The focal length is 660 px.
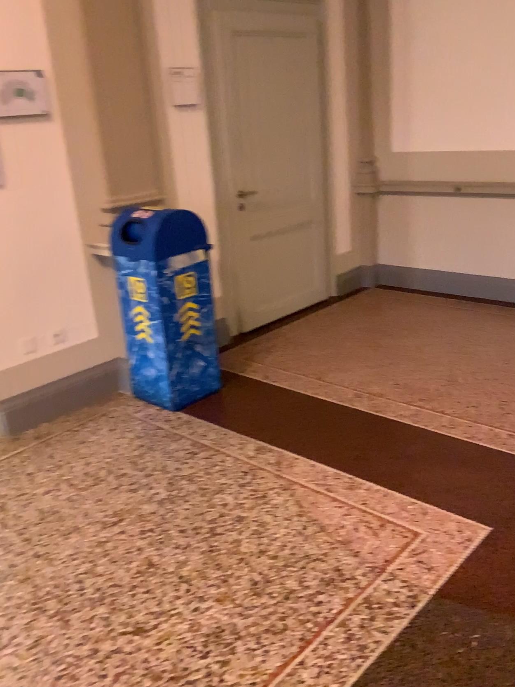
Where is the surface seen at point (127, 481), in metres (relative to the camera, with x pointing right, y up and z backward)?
(-0.58, -0.61, -2.94)

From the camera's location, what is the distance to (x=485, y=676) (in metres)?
1.83

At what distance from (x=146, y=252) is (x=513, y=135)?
2793mm

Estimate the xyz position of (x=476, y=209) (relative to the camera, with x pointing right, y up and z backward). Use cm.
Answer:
(165, 101, -490)

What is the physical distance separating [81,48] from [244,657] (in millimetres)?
3014

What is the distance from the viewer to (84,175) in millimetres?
3608

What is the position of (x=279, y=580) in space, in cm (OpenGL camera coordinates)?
(7, -80, -227)

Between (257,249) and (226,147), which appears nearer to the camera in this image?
(226,147)

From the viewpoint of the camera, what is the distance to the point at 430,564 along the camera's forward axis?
228cm

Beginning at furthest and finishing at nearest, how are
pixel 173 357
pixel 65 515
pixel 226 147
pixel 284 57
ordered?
1. pixel 284 57
2. pixel 226 147
3. pixel 173 357
4. pixel 65 515

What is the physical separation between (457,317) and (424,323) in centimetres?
27

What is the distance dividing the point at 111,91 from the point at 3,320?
137 centimetres

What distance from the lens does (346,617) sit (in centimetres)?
208

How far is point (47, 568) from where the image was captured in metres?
2.42

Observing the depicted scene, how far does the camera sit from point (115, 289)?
3.53m

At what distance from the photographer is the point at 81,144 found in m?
3.56

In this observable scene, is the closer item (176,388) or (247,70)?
(176,388)

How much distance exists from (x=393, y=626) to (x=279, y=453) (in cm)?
114

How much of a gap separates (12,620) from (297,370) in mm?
2207

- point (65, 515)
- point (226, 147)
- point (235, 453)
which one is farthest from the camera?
point (226, 147)

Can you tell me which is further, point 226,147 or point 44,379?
point 226,147

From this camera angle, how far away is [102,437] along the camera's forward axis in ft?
11.0

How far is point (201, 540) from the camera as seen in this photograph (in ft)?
8.22
